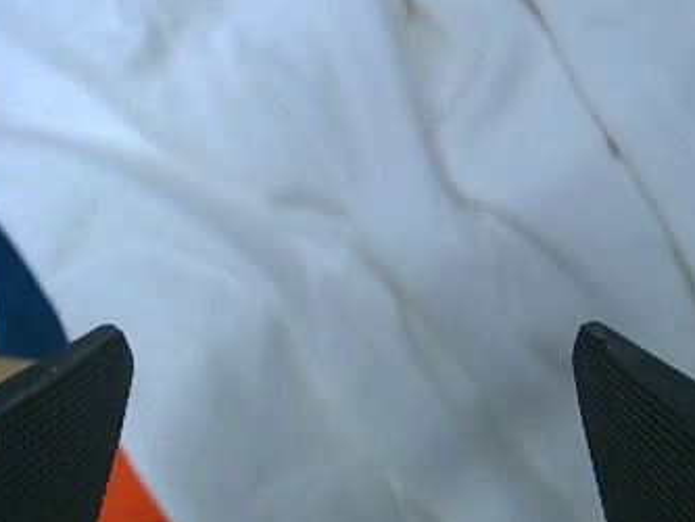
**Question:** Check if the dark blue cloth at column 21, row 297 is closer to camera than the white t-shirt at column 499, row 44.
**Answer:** no

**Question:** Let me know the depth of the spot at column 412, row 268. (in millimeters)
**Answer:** 187 mm

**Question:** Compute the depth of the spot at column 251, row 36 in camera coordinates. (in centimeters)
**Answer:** 19.8 cm

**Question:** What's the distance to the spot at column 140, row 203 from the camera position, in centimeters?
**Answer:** 20.3 cm

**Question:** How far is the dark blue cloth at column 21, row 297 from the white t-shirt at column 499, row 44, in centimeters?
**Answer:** 13.9 cm

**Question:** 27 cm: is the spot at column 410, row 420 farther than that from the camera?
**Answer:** no

